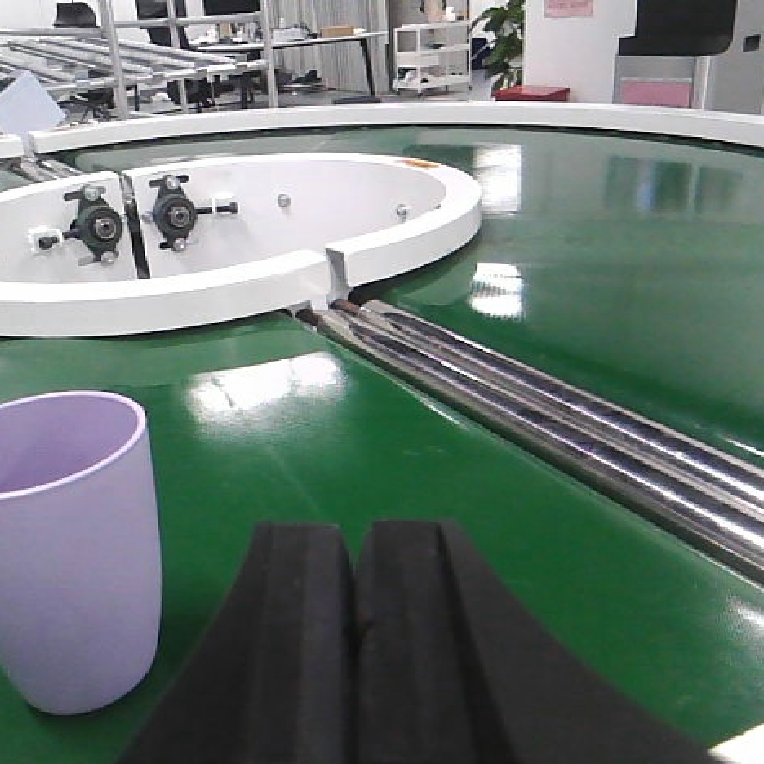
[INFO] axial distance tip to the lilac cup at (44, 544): 12.9cm
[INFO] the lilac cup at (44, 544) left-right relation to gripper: Left
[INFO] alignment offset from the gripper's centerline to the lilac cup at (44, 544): 9.8cm left / 8.0cm down
